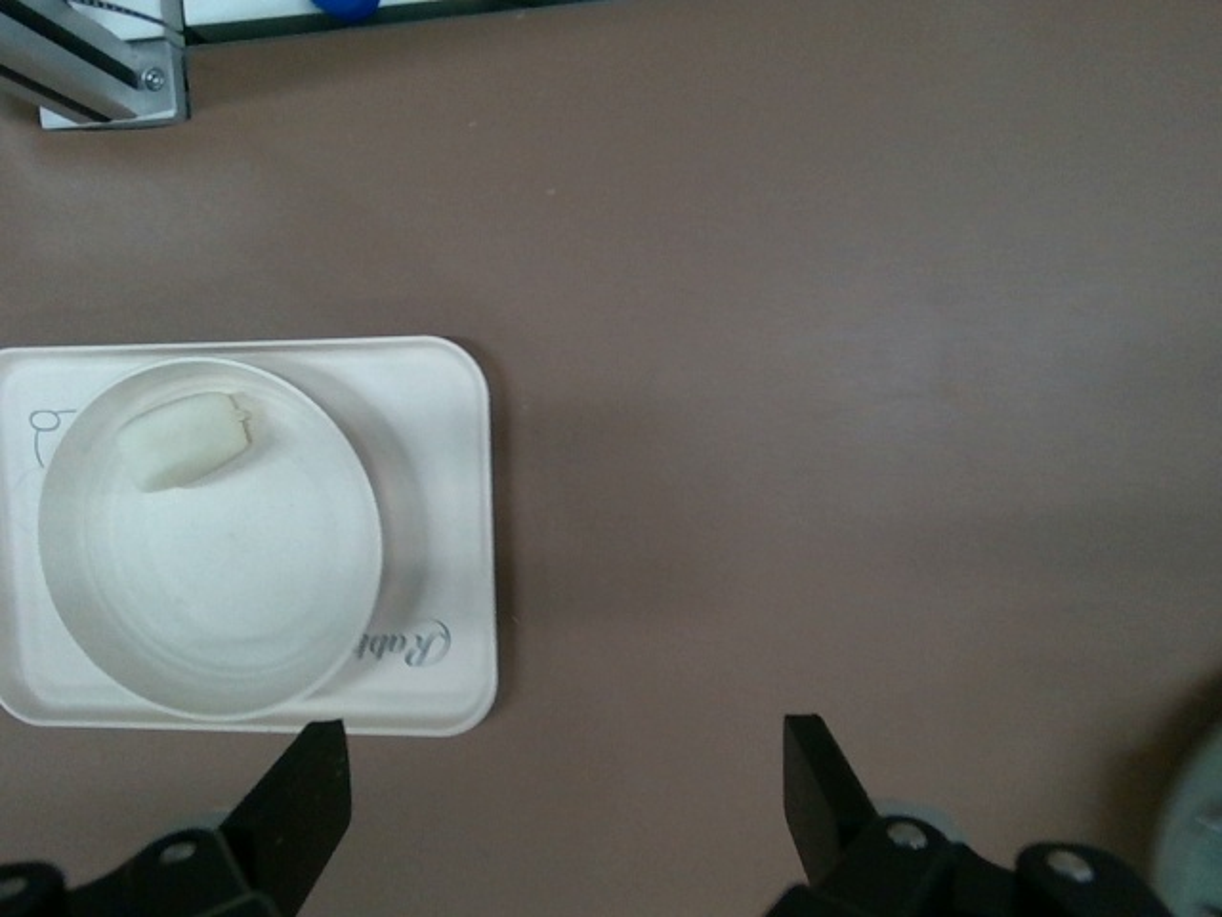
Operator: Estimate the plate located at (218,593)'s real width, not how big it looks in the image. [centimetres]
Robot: The plate located at (218,593): about 19.1 cm.
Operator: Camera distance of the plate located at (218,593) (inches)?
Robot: The plate located at (218,593) sits about 16.7 in away.
